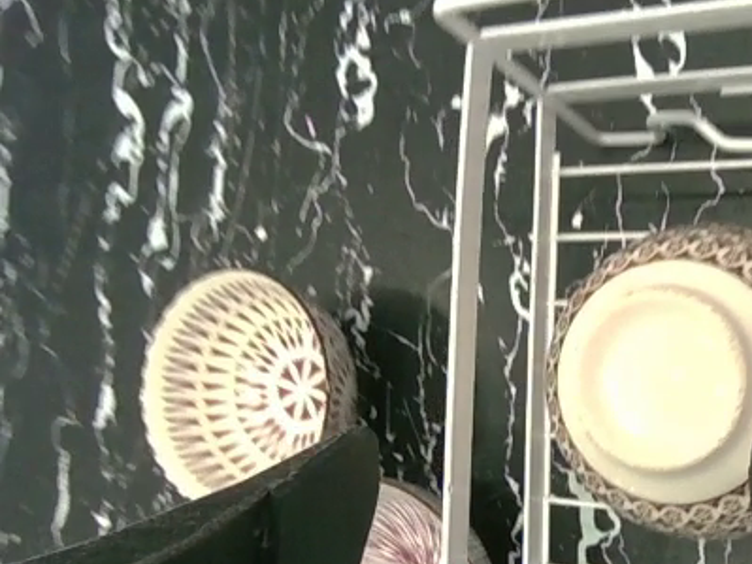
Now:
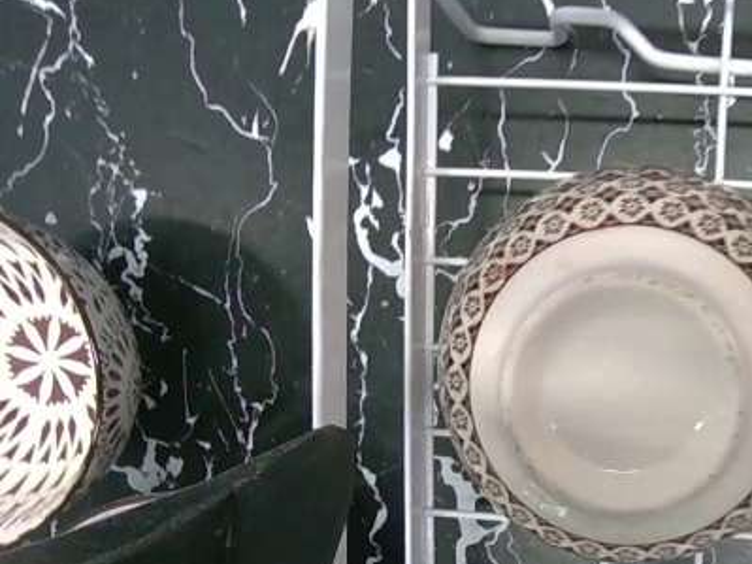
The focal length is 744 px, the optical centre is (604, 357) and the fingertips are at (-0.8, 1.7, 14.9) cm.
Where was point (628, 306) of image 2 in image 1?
[659, 314]
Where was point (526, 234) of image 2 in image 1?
[601, 271]
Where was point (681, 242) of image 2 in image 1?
[706, 269]
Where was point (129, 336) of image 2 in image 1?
[351, 368]
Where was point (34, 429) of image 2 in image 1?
[288, 439]
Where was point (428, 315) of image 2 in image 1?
[547, 346]
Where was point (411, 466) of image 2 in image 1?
[531, 462]
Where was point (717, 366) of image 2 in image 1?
[724, 358]
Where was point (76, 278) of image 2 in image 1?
[320, 323]
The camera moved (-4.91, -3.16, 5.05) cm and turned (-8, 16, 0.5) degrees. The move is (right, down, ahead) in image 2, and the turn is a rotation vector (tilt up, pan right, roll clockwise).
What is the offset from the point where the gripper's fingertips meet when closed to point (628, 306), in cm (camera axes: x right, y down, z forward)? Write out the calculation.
Match in image 1: (659, 314)
Lens distortion: small
Corrected for the turn = (659, 314) rotated by (8, -16, -0.5) degrees = (447, 206)
Disparity in x = 447 - 628 = -181 px
Pixels from centre = 447 - 604 = -157 px
Depth = (focal length * move right - pixels from centre * move ahead) / disparity = (744 * (-4.91) - (-157) * 5.05) / (-181) = (-3653.04 - (-792.85)) / (-181) = -2860.19 / (-181) = 15.8 cm
Right of the camera = (x - centre x) * depth / focal length = (628 - 604) * 15.8 / 744 = 0.5 cm
Down from the camera = (y - centre y) * depth / focal length = (306 - 357) * 15.8 / 744 = -1.1 cm
Offset = (right, down, depth) - fingertips = (0.5, -1.1, 15.8) - (-0.8, 1.7, 14.9) = (1.3, -2.8, 0.9) cm
Between the fingers? no
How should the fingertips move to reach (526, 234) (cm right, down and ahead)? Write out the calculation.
Match in image 1: (601, 271)
Lens distortion: small
Corrected for the turn = (601, 271) rotated by (8, -16, -0.5) degrees = (383, 158)
Disparity in x = 383 - 526 = -143 px
Pixels from centre = 383 - 604 = -221 px
Depth = (focal length * move right - pixels from centre * move ahead) / disparity = (744 * (-4.91) - (-221) * 5.05) / (-143) = (-3653.04 - (-1116.05)) / (-143) = -2536.99 / (-143) = 17.7 cm
Right of the camera = (x - centre x) * depth / focal length = (526 - 604) * 17.7 / 744 = -1.9 cm
Down from the camera = (y - centre y) * depth / focal length = (234 - 357) * 17.7 / 744 = -2.9 cm
Offset = (right, down, depth) - fingertips = (-1.9, -2.9, 17.7) - (-0.8, 1.7, 14.9) = (-1.1, -4.6, 2.8) cm
Between the fingers? no
